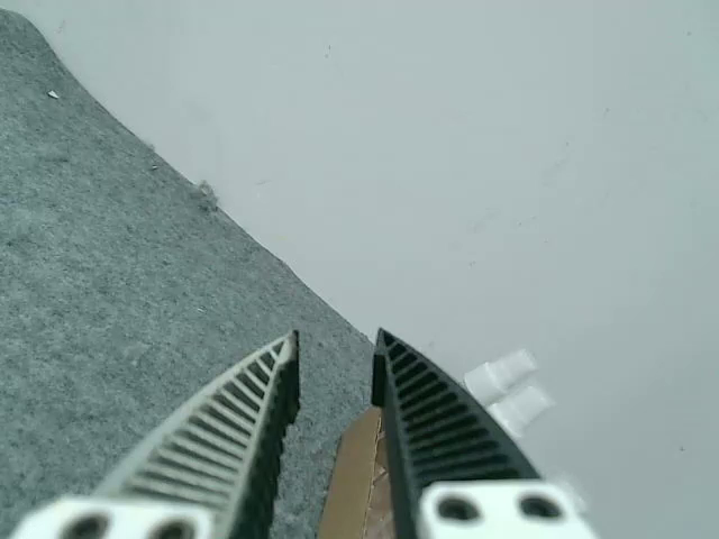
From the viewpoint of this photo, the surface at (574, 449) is 53 centimetres away.
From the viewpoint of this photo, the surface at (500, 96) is 41 centimetres away.
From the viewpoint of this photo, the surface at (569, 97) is 40 centimetres away.
